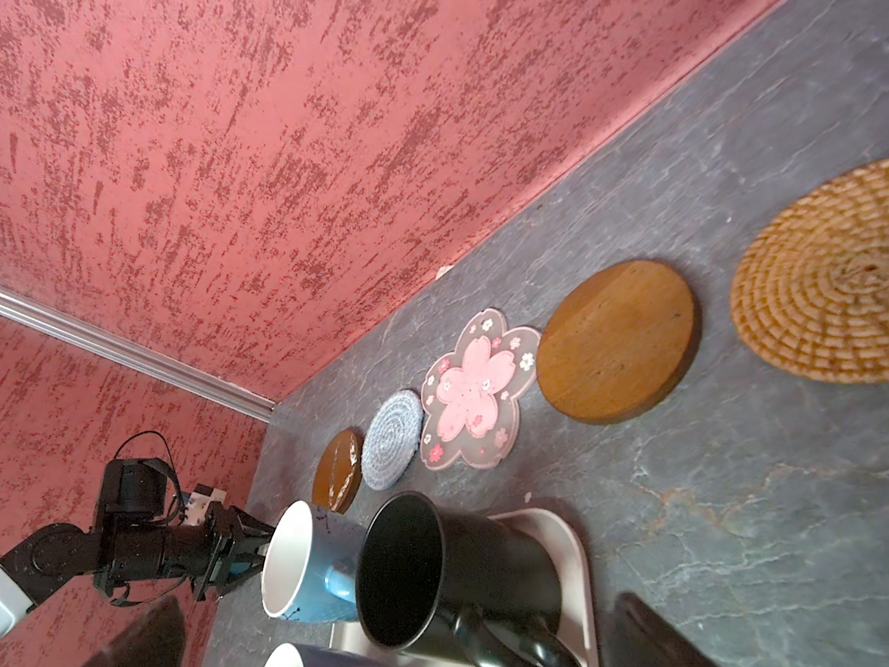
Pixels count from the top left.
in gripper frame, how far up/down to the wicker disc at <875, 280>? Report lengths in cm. up by 3.7 centimeters
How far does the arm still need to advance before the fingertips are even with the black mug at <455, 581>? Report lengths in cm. ~8.9 centimeters
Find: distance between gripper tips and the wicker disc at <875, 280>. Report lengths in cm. ~25.8 centimeters
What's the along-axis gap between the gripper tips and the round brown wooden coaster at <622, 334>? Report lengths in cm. ~20.5 centimeters
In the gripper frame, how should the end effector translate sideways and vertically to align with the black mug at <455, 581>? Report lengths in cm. right by 3.1 centimeters and down by 9.3 centimeters
